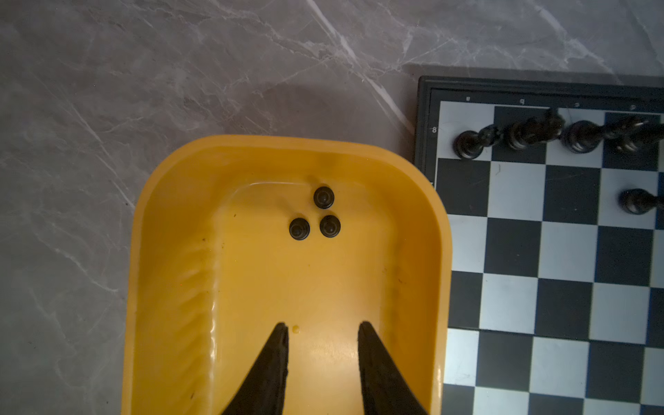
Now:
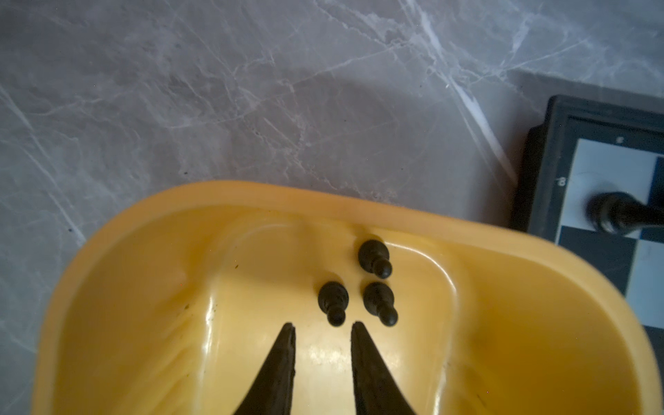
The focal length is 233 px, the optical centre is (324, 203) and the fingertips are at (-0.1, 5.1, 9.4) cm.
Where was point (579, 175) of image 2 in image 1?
[445, 124]
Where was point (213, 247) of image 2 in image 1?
[218, 202]
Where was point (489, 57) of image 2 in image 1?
[388, 58]
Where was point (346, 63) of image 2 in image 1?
[295, 74]
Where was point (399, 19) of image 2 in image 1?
[326, 42]
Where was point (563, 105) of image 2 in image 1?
[426, 82]
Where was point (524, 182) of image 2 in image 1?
[417, 135]
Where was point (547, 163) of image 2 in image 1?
[421, 119]
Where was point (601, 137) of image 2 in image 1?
[455, 98]
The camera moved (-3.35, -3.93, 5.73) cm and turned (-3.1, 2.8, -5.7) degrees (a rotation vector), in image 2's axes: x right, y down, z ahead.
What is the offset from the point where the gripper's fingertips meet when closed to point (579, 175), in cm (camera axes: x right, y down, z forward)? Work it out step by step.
Same point in image 1: (445, 124)
Lens distortion: small
Without the rotation = (445, 124) rotated by (3.1, -2.8, 5.7) degrees = (441, 124)
Parallax in x = 441 - 579 = -138 px
Pixels from centre = 441 - 324 = 117 px
Depth = (focal length · move right - pixels from centre · move ahead) / parallax = (233 · (-3.35) - 117 · 5.73) / (-138) = (-780.55 - 670.41) / (-138) = -1450.96 / (-138) = 10.5 cm
Right of the camera = (x - centre x) · depth / focal length = (579 - 324) · 10.5 / 233 = 11.5 cm
Down from the camera = (y - centre y) · depth / focal length = (175 - 203) · 10.5 / 233 = -1.3 cm
Offset = (right, down, depth) - fingertips = (11.5, -1.3, 10.5) - (-0.1, 5.1, 9.4) = (11.6, -6.4, 1.1) cm
Between the fingers? no
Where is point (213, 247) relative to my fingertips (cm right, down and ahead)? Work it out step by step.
Same point in image 1: (218, 202)
Lens distortion: small
Without the rotation = (218, 202) rotated by (3.1, -2.8, 5.7) degrees = (205, 178)
Parallax in y = 178 - 247 = -69 px
Pixels from centre = 178 - 203 = -25 px
Depth = (focal length · move down - pixels from centre · move ahead) / parallax = (233 · (-3.93) - (-25) · 5.73) / (-69) = (-915.69 - (-143.25)) / (-69) = -772.44 / (-69) = 11.2 cm
Right of the camera = (x - centre x) · depth / focal length = (213 - 324) · 11.2 / 233 = -5.3 cm
Down from the camera = (y - centre y) · depth / focal length = (247 - 203) · 11.2 / 233 = 2.1 cm
Offset = (right, down, depth) - fingertips = (-5.3, 2.1, 11.2) - (-0.1, 5.1, 9.4) = (-5.2, -3.0, 1.8) cm
Between the fingers? no
